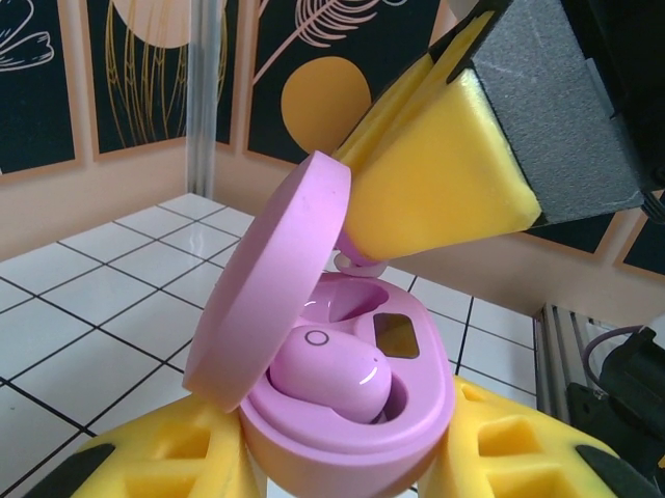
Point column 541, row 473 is 29.8 cm above the table.
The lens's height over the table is 34.6 cm.
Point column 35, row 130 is 16.1 cm above the table.
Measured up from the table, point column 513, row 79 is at 34.5 cm.
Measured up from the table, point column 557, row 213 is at 32.2 cm.
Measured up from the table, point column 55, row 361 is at 0.0 cm.
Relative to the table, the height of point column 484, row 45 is 34.9 cm.
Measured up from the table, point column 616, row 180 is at 32.9 cm.
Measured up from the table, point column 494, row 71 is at 34.5 cm.
